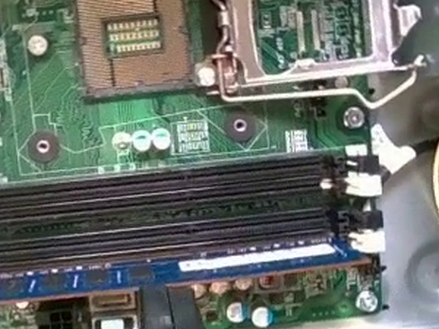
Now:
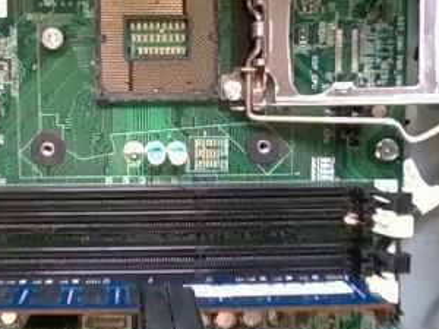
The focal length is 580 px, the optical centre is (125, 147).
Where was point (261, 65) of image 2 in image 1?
[229, 51]
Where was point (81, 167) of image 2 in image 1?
[75, 160]
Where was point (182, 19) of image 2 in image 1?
[154, 16]
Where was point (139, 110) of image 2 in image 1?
[123, 103]
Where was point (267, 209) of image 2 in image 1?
[248, 182]
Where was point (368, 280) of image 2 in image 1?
[347, 238]
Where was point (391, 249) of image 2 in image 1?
[366, 208]
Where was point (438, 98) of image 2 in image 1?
[391, 66]
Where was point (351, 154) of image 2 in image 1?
[322, 124]
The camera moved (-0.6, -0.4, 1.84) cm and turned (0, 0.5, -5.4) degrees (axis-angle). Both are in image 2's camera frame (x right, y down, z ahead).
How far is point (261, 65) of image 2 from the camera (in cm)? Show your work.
Same point in image 1: (229, 51)
Lens distortion: small
Corrected for the turn = (229, 51) rotated by (0, -0.5, 5.4) degrees = (232, 61)
Shift in x = 232 − 261 = -29 px
Pixels from centre = 232 − 125 = 107 px
Depth = (focal length × move right − pixels from centre × move ahead) ÷ shift = (580 × (-0.6) − 107 × 1.84) ÷ (-29) = (-348 − 196.88) ÷ (-29) = -544.88 ÷ (-29) = 18.8 cm
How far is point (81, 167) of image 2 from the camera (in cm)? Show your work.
Same point in image 1: (75, 160)
Lens distortion: small
Corrected for the turn = (75, 160) rotated by (0, -0.5, 5.4) degrees = (69, 155)
Shift in x = 69 − 81 = -12 px
Pixels from centre = 69 − 125 = -56 px
Depth = (focal length × move right − pixels from centre × move ahead) ÷ shift = (580 × (-0.6) − (-56) × 1.84) ÷ (-12) = (-348 − (-103.04)) ÷ (-12) = -244.96 ÷ (-12) = 20.4 cm
